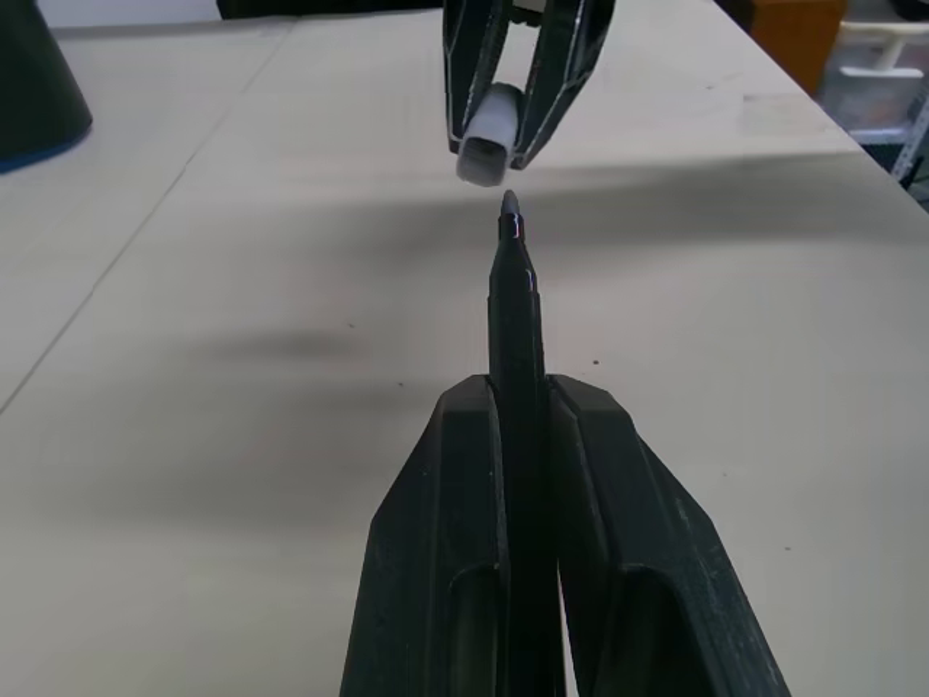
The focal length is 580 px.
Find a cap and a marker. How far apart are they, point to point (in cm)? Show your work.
Cap: pixel (488, 135), depth ≈ 10.9 cm
Marker: pixel (516, 305), depth ≈ 9.7 cm
Difference in the image plane ≈ 3.4 cm
Depth difference = 10.9 - 9.7 = 1.2 cm
Total distance = √(difference in the image plane² + depth difference²) = √(3.4² + 1.2²) = 3.6 cm
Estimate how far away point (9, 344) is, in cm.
24.1
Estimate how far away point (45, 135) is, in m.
0.373
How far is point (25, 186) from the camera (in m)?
0.351
